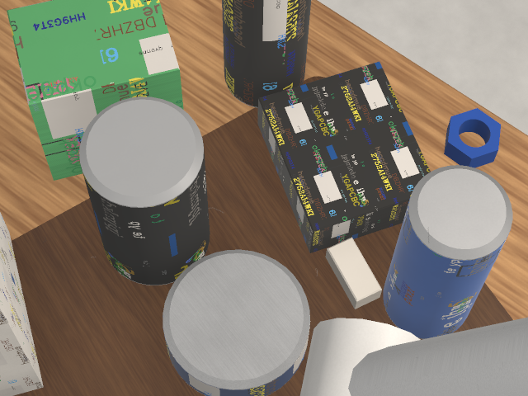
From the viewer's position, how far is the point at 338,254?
72.0cm

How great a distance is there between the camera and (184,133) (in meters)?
0.632

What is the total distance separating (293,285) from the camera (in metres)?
0.690

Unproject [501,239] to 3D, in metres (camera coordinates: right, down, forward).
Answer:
(0.119, 0.021, 0.598)

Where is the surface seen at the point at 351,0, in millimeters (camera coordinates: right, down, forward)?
(144, -323, 1946)

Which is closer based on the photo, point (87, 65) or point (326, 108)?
point (87, 65)

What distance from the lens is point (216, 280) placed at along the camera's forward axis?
69.0 centimetres

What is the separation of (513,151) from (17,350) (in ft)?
1.119

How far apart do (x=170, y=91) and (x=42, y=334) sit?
164mm

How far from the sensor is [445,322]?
0.684 m

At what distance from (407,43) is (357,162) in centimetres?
122.3

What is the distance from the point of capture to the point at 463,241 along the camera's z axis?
1.952ft

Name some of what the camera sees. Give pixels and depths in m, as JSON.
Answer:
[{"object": "nut", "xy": [475, 125], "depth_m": 0.766}, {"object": "block", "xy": [353, 273], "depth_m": 0.715}]

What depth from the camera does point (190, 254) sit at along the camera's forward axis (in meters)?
0.701

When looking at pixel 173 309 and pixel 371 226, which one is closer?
pixel 173 309

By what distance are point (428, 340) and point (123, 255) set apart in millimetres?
243

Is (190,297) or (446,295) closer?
(446,295)

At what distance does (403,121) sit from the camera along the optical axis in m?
0.736
